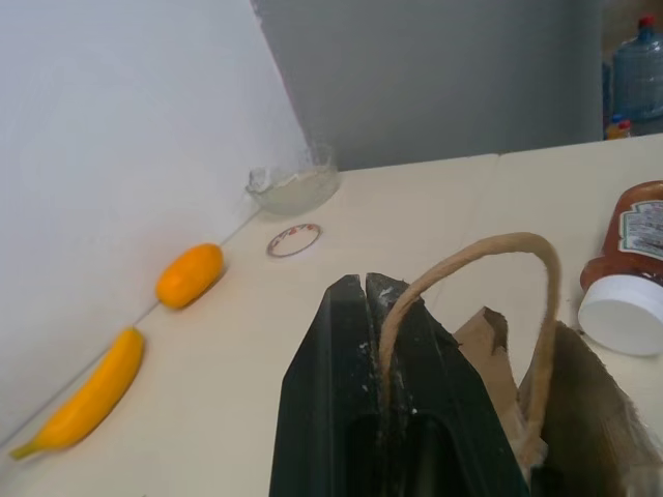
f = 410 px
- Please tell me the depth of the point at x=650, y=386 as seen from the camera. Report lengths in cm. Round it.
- It's 25 cm away.
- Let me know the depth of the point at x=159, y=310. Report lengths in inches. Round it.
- I'd estimate 23 in.
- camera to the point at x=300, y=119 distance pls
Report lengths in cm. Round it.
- Looks like 81 cm.
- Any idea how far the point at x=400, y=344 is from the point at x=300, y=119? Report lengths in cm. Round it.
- Best guess: 80 cm.
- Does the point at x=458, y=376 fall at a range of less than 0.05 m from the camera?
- No.
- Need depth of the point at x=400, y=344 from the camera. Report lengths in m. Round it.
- I'd say 0.07 m.
